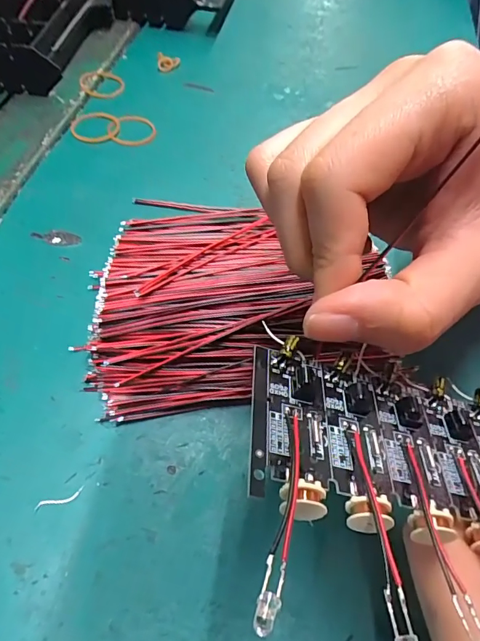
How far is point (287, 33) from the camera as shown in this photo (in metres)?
0.39

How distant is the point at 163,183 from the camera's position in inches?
10.57

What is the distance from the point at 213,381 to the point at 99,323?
0.06 meters

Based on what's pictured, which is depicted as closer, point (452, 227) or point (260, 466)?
point (260, 466)

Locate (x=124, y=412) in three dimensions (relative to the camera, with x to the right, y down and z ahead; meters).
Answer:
(-0.048, 0.038, 0.178)

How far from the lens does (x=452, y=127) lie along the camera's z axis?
0.340 ft

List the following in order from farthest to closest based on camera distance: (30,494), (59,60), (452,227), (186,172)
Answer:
1. (59,60)
2. (186,172)
3. (30,494)
4. (452,227)

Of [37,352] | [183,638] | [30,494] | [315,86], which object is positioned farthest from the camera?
[315,86]

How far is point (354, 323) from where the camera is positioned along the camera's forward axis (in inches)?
4.34

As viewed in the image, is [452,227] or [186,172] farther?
[186,172]

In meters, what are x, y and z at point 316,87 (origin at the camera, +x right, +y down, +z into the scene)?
(0.060, -0.184, 0.340)

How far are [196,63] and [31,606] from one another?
0.37 meters

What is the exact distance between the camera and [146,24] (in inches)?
14.84

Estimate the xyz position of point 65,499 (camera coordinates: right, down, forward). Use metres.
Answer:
(-0.066, 0.067, 0.162)

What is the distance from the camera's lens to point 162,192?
0.26 m

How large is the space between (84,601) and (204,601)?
4.0cm

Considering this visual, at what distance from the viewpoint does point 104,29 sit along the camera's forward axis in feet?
1.19

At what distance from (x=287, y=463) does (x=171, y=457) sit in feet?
0.29

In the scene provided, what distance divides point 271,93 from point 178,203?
14.5cm

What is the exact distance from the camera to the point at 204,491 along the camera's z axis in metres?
0.17

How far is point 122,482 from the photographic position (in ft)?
0.55

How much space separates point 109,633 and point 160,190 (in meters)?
0.22
